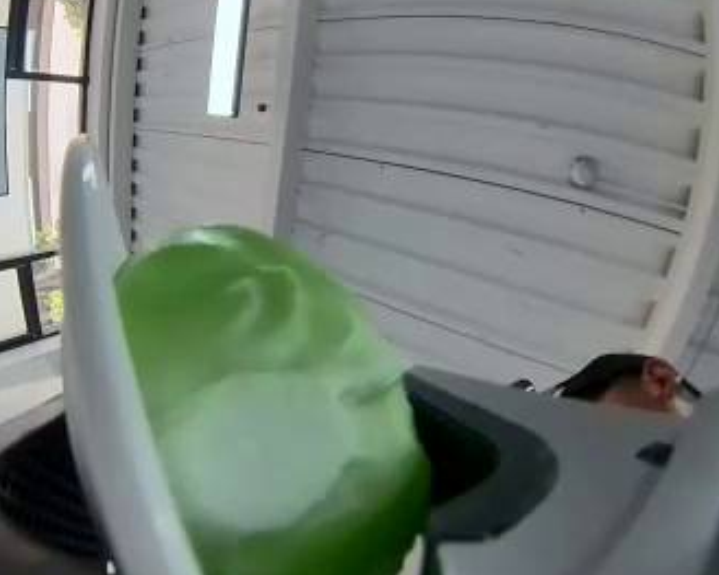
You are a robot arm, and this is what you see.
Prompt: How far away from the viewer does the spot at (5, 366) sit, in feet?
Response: 6 feet

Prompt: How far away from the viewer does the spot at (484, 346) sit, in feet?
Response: 6 feet

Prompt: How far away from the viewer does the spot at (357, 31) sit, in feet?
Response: 5 feet

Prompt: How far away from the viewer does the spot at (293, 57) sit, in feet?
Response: 4 feet

